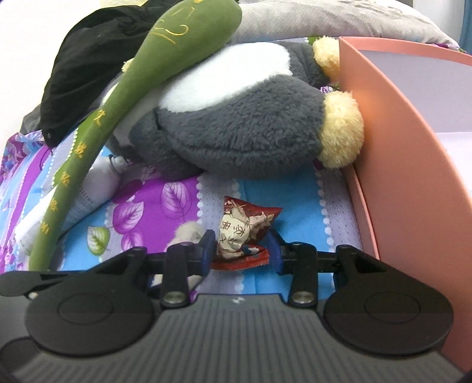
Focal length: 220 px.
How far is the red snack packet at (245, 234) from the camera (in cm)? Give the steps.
Actual size ≈ 4.9 cm
Edge pixels: (238, 269), (253, 204)
Size in pixels = sqrt((253 - 238)^2 + (269 - 204)^2) = 67 px
Depth = focal length * actual size / size in pixels = 220 * 4.9 / 67 = 16.1 cm
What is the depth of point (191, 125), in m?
0.159
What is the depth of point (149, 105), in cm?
19.2
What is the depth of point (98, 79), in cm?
35.5
